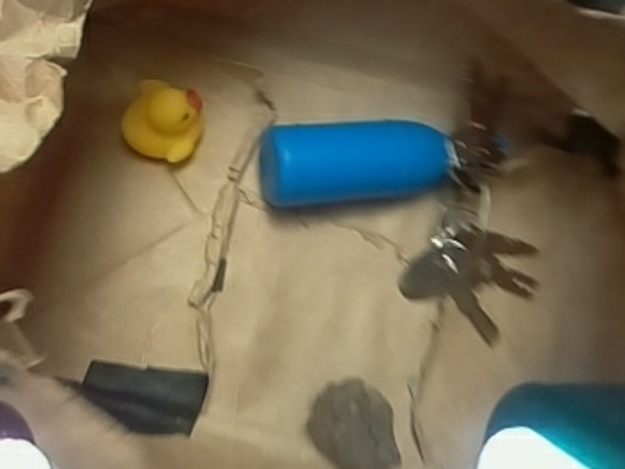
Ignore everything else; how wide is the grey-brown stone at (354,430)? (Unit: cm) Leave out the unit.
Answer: 4
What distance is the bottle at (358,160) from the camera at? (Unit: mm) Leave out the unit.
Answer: 234
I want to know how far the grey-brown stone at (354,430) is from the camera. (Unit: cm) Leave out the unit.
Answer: 24
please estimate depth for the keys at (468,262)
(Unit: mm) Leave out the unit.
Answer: 260
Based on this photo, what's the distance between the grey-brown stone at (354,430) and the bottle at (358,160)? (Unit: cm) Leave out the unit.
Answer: 11
